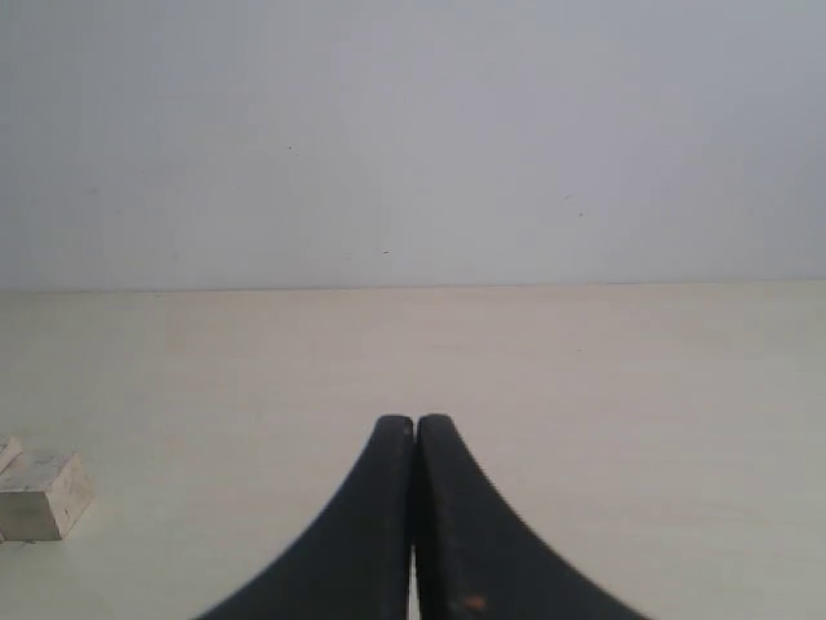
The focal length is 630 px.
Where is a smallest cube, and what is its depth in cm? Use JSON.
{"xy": [41, 494], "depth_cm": 39.0}
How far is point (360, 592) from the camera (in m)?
0.065
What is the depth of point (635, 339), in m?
0.604
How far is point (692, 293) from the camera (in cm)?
68.9
